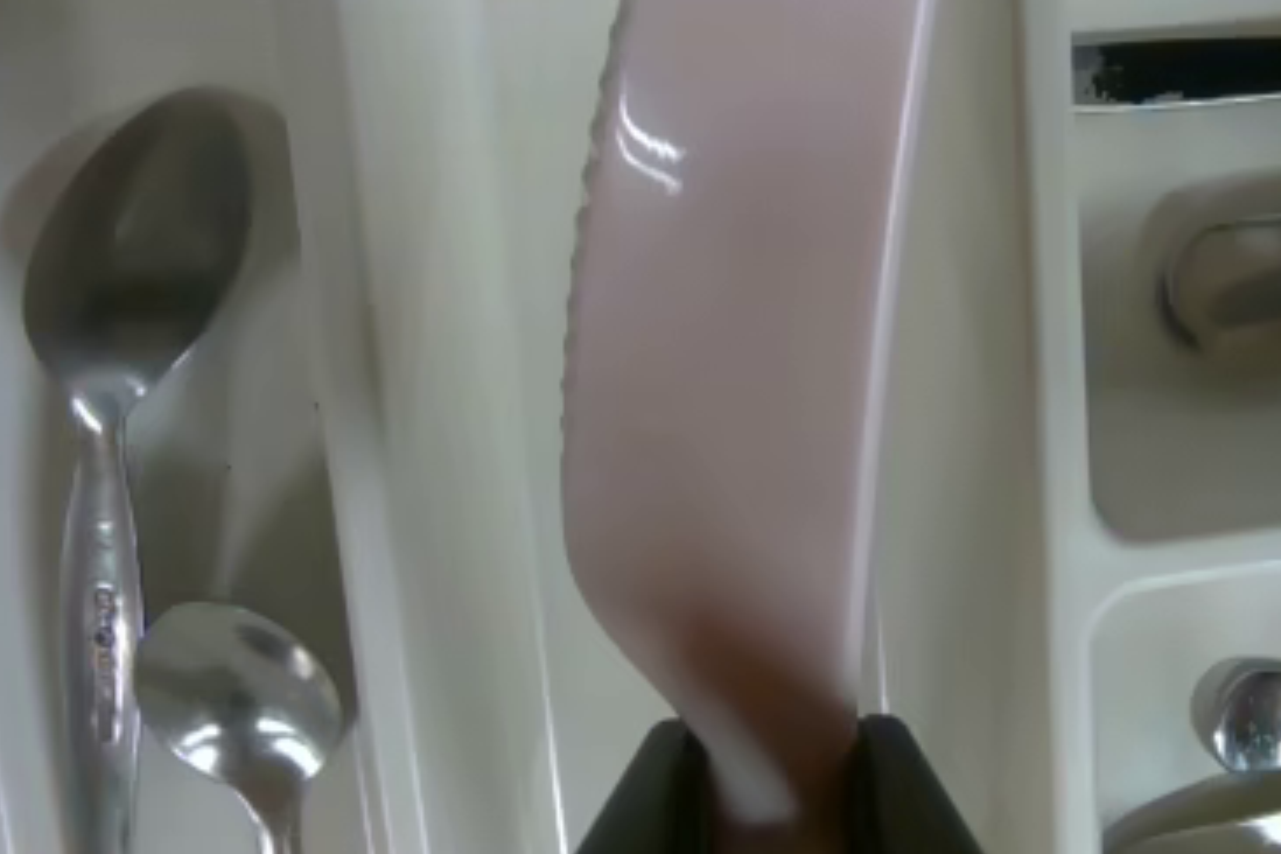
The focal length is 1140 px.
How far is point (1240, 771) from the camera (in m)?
0.20
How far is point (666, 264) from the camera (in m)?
0.07
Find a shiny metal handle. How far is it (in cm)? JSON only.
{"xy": [99, 635], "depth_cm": 16.7}
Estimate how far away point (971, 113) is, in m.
0.14
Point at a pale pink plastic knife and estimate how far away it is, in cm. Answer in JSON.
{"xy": [768, 47], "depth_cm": 6.8}
